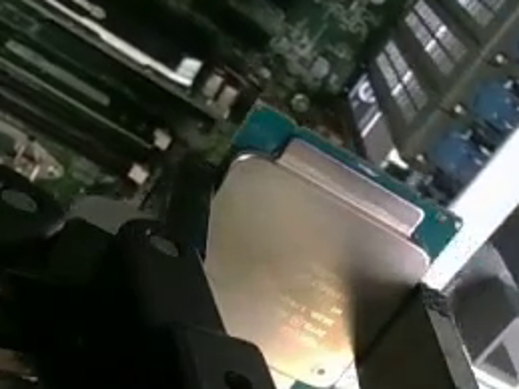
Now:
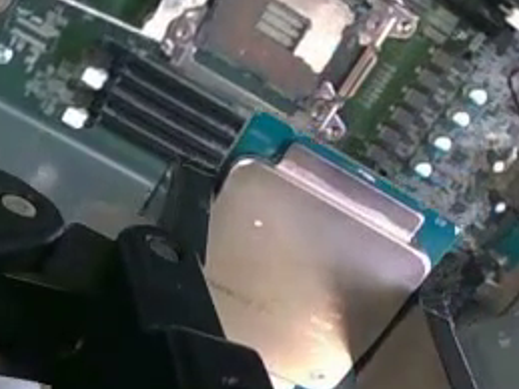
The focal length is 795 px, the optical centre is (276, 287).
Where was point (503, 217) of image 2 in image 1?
hidden
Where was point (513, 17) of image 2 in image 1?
[133, 174]
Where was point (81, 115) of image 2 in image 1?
out of view
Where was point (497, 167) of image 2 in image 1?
hidden
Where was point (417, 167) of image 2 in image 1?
hidden
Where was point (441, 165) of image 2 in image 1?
hidden
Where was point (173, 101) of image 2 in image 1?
out of view
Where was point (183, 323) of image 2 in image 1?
on the gripper
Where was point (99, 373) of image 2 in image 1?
on the gripper
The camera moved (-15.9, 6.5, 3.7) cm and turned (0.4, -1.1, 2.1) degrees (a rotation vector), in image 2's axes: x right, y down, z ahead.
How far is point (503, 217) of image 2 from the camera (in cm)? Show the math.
Match in image 1: hidden, so can't triangulate
Depth by eye ≈ 39.4 cm
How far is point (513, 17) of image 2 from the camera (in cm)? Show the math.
Match in image 1: (133, 174)
Lens distortion: small
Corrected for the turn = (133, 174) rotated by (-0.4, 1.1, -2.1) degrees = (145, 185)
Disparity in x = 145 - 513 = -368 px
Pixels from centre = 145 - 276 = -131 px
Depth = (focal length · move right - pixels from centre · move ahead) / disparity = (795 · (-15.9) - (-131) · 3.7) / (-368) = (-12640.5 - (-484.7)) / (-368) = -12155.8 / (-368) = 33.0 cm
